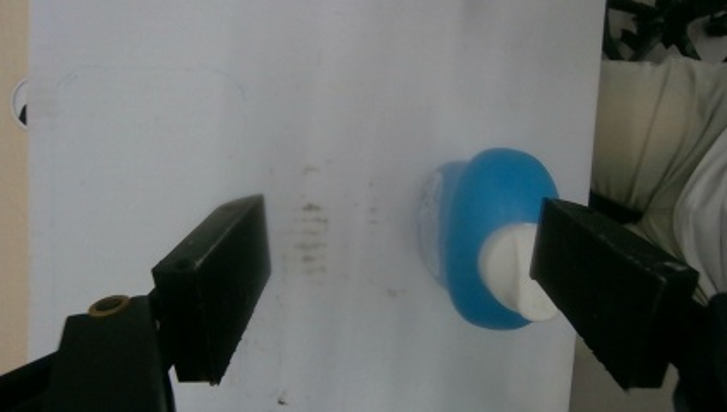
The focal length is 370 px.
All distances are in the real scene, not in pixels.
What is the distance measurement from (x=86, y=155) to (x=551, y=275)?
15.47 inches

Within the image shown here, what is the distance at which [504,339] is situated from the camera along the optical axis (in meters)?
0.32

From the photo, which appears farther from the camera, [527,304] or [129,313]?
[527,304]

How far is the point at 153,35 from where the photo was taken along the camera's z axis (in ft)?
1.08

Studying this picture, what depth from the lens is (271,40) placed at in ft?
1.06

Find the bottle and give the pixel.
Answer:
[489,224]

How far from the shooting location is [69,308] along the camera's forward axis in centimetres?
34.6

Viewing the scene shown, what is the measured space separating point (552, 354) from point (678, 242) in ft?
0.76

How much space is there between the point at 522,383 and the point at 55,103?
19.27 inches

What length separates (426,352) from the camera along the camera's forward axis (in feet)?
1.08

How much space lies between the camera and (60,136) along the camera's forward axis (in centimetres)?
33.8

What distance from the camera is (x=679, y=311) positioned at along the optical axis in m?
0.07

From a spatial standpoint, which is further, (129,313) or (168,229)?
(168,229)

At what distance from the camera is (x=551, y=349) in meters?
0.32

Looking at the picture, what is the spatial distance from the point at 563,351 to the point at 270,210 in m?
0.28

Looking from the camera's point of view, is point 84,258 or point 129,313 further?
point 84,258

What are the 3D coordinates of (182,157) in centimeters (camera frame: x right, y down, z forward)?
(-16.3, -4.4, 33.3)

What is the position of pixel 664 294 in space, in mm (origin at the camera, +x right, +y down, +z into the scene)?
(52, 15, 64)
